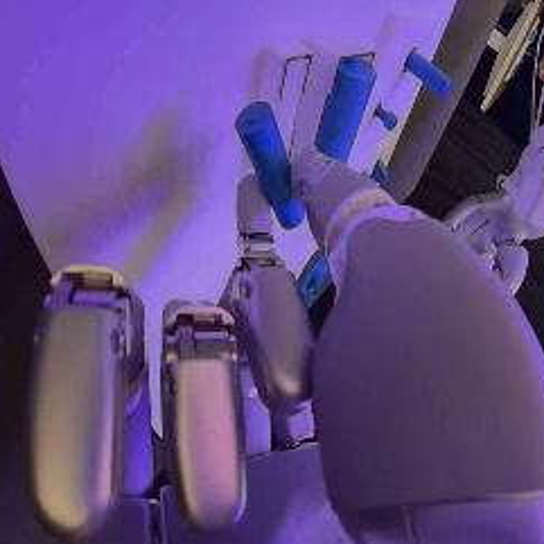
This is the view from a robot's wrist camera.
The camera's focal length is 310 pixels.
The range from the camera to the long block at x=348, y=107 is 15.2 cm.
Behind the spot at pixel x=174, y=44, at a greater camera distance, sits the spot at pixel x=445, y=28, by 17.7 cm.
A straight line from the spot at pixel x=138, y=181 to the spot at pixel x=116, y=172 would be 1.2 cm long.
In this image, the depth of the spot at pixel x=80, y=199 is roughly 10.0 cm.
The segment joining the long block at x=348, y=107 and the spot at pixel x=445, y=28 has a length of 25.0 cm.
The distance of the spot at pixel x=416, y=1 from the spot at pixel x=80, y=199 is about 25.1 cm.
